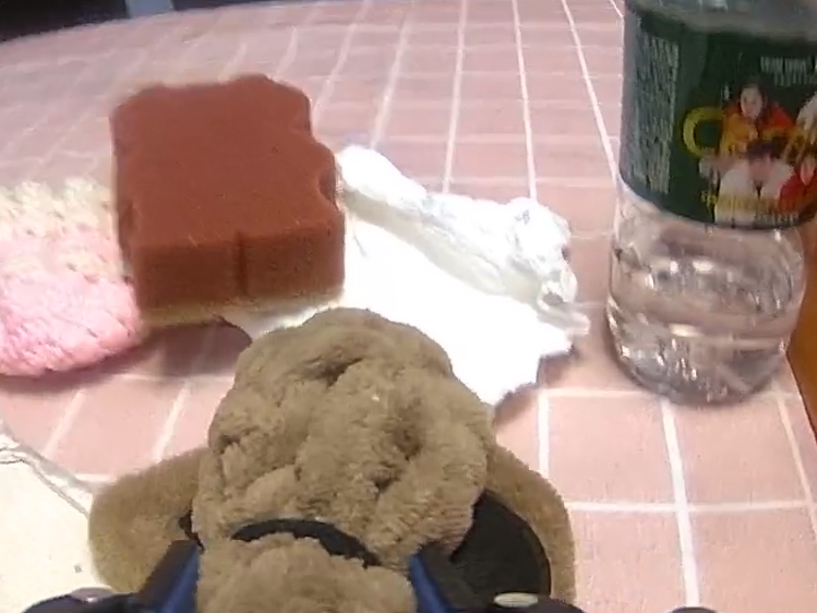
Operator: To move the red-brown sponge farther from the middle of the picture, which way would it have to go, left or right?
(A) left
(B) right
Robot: A
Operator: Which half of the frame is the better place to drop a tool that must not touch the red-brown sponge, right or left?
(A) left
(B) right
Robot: B
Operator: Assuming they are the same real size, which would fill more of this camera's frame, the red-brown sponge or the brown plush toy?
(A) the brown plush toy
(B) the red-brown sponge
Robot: A
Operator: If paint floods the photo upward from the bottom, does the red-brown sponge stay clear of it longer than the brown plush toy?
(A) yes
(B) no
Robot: A
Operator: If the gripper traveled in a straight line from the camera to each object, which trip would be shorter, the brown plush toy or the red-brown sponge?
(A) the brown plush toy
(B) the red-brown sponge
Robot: A
